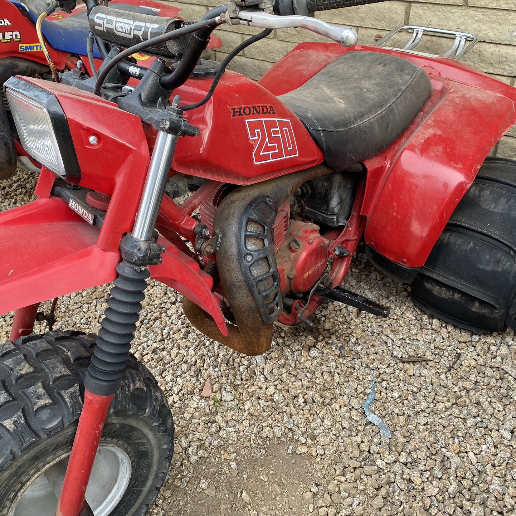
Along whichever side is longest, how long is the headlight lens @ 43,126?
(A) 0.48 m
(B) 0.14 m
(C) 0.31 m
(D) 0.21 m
D
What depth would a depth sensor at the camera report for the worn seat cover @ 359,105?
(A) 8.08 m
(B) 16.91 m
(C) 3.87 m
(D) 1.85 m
D
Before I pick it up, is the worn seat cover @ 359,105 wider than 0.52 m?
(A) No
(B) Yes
A
